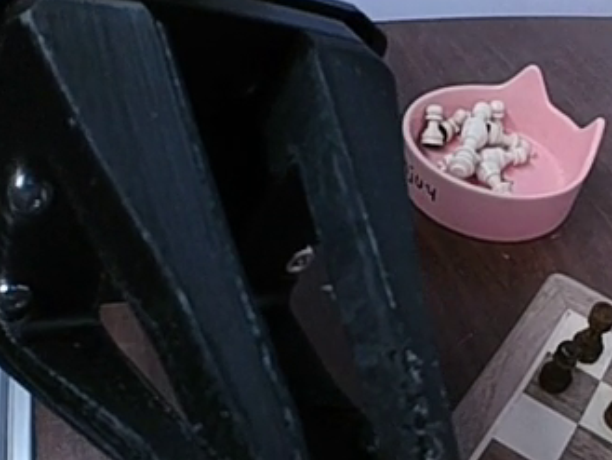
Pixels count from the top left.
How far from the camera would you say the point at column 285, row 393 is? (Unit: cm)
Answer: 6.8
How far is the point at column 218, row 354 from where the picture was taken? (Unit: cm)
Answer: 6.7
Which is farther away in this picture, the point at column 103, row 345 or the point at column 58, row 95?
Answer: point at column 103, row 345
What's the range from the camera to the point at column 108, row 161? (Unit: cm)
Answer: 7.0
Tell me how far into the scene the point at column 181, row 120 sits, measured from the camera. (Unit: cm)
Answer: 7.7
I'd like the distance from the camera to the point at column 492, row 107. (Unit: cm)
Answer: 43.3
